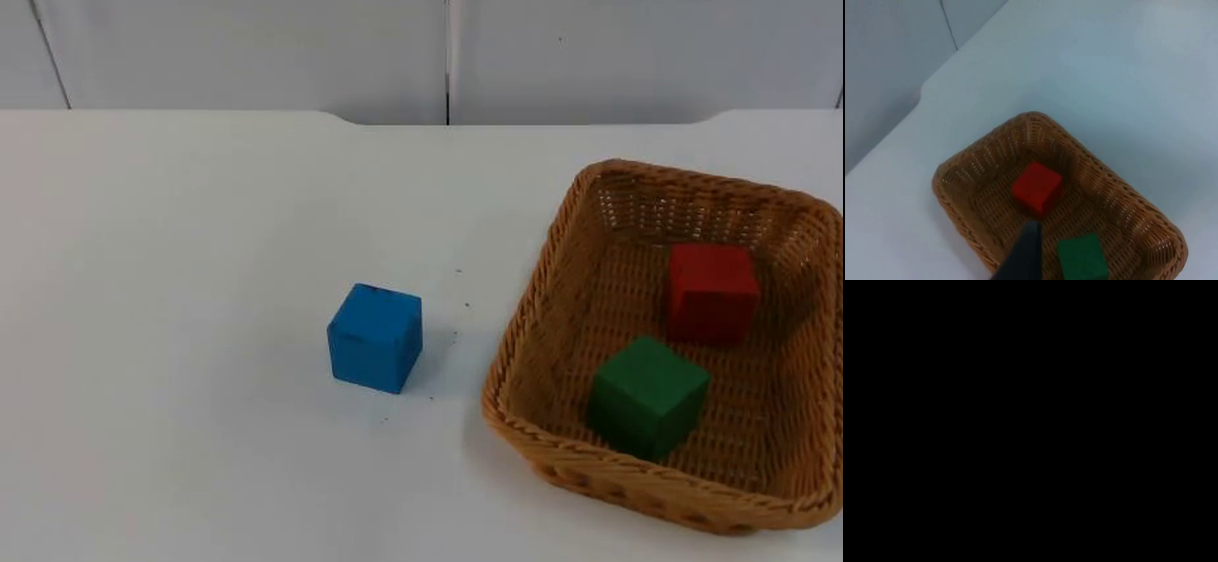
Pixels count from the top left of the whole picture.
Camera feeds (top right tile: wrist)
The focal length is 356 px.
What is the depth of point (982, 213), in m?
0.502
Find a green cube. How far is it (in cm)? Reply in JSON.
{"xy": [1081, 256], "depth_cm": 40.6}
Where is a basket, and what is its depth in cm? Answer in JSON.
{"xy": [962, 193], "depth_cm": 50.9}
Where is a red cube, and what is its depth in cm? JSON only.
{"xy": [1037, 188], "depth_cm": 46.2}
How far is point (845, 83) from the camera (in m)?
0.547
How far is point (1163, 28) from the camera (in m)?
0.716
